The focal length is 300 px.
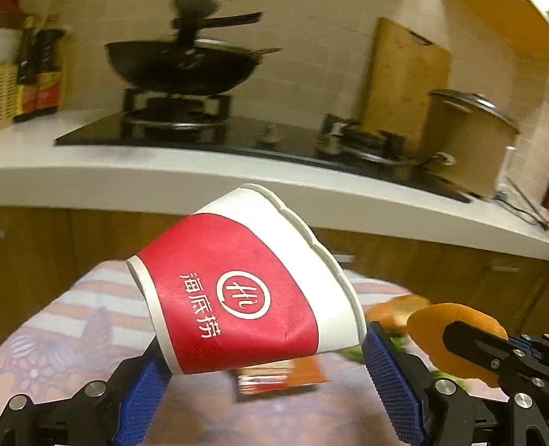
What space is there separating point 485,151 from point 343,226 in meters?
0.494

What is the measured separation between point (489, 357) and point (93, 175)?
362 mm

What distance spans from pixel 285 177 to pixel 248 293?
24.5 centimetres

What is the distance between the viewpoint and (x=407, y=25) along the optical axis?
76.3 centimetres

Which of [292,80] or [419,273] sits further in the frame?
[292,80]

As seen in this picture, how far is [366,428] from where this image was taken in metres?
0.186

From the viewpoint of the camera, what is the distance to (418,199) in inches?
15.81

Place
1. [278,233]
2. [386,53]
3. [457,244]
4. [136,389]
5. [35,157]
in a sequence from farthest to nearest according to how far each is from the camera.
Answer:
[386,53], [457,244], [35,157], [278,233], [136,389]

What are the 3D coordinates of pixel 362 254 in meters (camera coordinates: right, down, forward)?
(0.125, 0.044, 0.406)

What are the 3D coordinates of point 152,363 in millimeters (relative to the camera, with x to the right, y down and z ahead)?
(-41, 46, 84)

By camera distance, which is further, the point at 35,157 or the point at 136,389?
the point at 35,157

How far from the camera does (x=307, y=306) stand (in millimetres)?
104

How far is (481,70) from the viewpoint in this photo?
862 millimetres

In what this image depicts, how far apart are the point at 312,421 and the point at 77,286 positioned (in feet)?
0.828

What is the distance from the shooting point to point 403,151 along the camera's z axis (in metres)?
0.700

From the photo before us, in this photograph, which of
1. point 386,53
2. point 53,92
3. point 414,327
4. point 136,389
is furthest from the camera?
point 386,53

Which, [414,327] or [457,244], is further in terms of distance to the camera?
[457,244]

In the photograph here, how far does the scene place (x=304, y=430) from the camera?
178 mm

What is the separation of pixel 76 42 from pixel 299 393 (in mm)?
988

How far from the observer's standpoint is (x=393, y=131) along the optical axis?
2.857ft

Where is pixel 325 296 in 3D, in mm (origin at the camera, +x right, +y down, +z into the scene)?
(19, 28, 108)

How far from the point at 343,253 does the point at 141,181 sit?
270 mm

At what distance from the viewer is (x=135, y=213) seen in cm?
31.2
